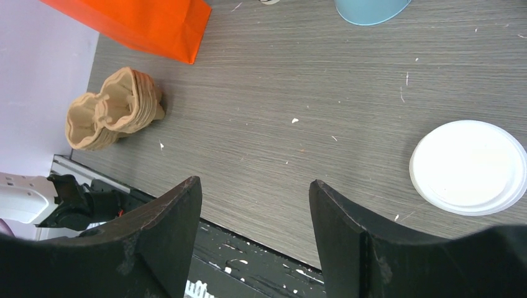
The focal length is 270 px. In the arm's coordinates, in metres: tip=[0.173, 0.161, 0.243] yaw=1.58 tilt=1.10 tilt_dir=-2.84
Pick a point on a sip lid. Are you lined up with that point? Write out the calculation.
Sip lid: pixel (469, 158)
Where the gripper would land, going straight down: (345, 188)
Gap right in the picture ≈ 0.129 m
Gap up in the picture ≈ 0.028 m
Picture right, in the arm's axes = (cos(yaw), sin(yaw)) = (cos(1.58), sin(1.58)) = (-0.009, 1.000)
Picture up, in the arm's axes = (-sin(yaw), cos(yaw)) = (-1.000, -0.009)
Move = gap right × picture right + gap up × picture up = 0.129 × (-0.009, 1.000) + 0.028 × (-1.000, -0.009) = (-0.029, 0.129) m
Goal = tip + move = (0.173, 0.161) + (-0.029, 0.129) = (0.144, 0.290) m
Length of the move = √((-0.029)² + 0.129²) = 0.132 m
Lined up (within 0.02 m)? 0.132 ≥ 0.02, so no
